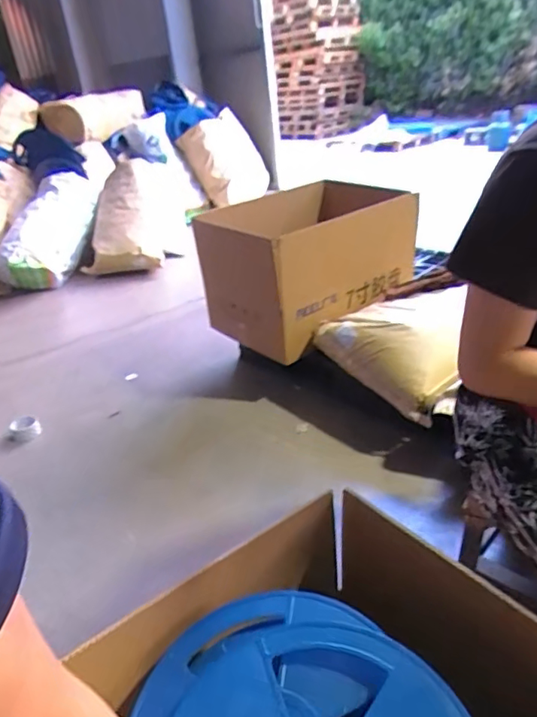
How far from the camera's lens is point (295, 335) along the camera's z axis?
158.7 centimetres

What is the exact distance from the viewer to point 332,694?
560 millimetres

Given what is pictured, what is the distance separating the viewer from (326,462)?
1.46 meters

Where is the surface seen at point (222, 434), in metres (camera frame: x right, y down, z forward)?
(-0.138, 0.227, 1.573)

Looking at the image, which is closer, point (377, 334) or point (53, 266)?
point (377, 334)

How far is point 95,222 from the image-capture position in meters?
2.62

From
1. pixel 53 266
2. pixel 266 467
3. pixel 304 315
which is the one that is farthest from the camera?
pixel 53 266

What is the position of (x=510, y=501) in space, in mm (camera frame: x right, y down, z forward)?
(343, 203, 753)

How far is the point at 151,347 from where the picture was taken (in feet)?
7.00

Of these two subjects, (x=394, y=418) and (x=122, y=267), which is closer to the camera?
(x=394, y=418)

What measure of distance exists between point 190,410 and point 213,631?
1067mm

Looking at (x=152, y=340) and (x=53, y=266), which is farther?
(x=53, y=266)

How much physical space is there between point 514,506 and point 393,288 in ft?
3.62

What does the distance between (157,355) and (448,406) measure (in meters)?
1.18

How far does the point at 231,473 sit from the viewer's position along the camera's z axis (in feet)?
4.66

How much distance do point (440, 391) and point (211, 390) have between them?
35.66 inches

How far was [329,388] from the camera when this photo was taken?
5.540ft

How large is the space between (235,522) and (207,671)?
65.5cm

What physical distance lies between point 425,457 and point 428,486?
12.7 centimetres

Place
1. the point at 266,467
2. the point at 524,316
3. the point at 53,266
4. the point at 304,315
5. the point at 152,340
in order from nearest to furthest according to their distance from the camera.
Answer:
the point at 524,316 < the point at 266,467 < the point at 304,315 < the point at 152,340 < the point at 53,266

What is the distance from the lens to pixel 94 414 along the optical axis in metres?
1.71

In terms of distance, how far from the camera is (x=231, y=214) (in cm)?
161.4

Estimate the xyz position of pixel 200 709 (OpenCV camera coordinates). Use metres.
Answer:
(-0.074, 0.378, 0.570)
